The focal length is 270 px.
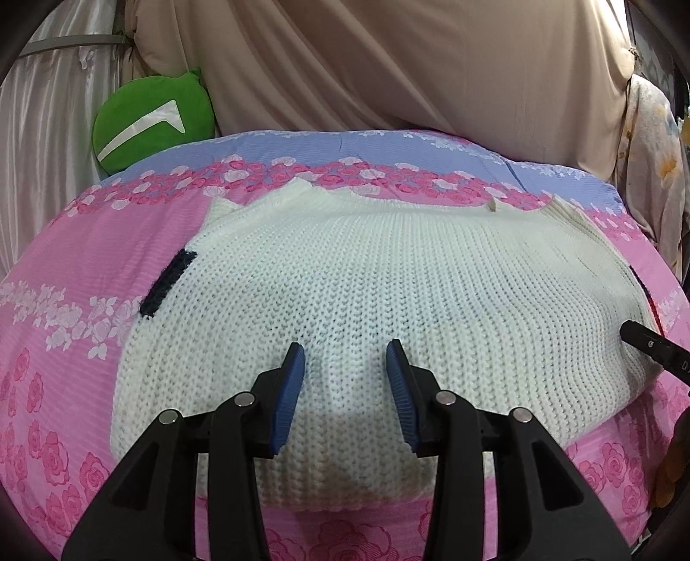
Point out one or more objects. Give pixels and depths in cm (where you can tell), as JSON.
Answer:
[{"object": "pink flowery bedspread", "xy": [86, 259]}, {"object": "white knit sweater", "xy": [367, 302], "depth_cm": 13.1}]

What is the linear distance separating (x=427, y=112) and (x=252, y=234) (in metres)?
0.529

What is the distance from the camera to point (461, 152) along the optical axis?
41.8 cm

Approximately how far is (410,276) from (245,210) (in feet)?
0.404

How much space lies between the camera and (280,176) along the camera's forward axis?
0.990 ft

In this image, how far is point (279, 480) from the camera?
0.077m

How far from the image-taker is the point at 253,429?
6.6 cm

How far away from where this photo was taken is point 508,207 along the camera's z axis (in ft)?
0.836

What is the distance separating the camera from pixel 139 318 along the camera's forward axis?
0.338 feet

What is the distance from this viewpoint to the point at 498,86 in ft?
1.267

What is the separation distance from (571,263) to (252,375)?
22.9cm

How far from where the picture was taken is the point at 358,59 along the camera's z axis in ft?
1.342

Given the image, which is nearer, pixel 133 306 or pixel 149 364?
pixel 149 364

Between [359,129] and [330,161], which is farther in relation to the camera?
[359,129]

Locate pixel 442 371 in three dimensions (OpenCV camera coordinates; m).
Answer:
(0.043, 0.039, 0.107)

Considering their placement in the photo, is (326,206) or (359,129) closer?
(326,206)

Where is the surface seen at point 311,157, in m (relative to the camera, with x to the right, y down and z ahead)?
(-0.045, -0.177, 0.348)

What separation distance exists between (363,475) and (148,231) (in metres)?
0.271
